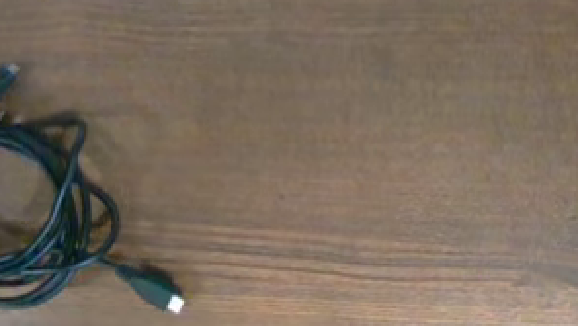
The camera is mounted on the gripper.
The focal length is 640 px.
Prompt: 700 mm: is the point at (30, 114) farther than that from the camera? True or false?
Response: false

Prompt: Could you tell me how far apart the point at (30, 114) and the point at (346, 55) really are?
Response: Approximately 241 mm.

Prompt: Could you work out the distance between the point at (325, 139) and the point at (276, 77)?
Response: It comes to 59 mm.

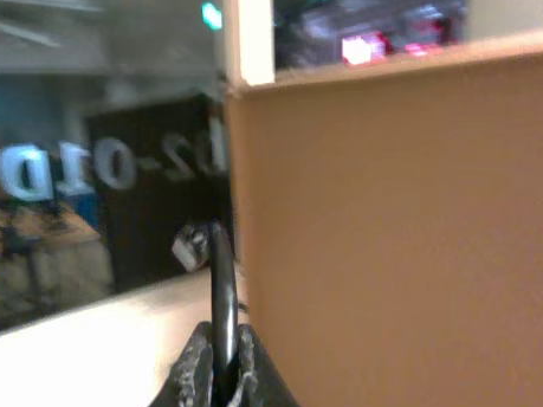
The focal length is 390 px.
Prompt: 400 mm: is the point at (299, 323) farther than that from the camera? True or false?
Response: true

Prompt: Could you tell me how far apart the point at (392, 126) and the point at (491, 195) really are?
Response: Approximately 139 mm.

Prompt: Could you work out the distance between the point at (155, 342) and the point at (299, 323)?
Response: It comes to 286 mm.

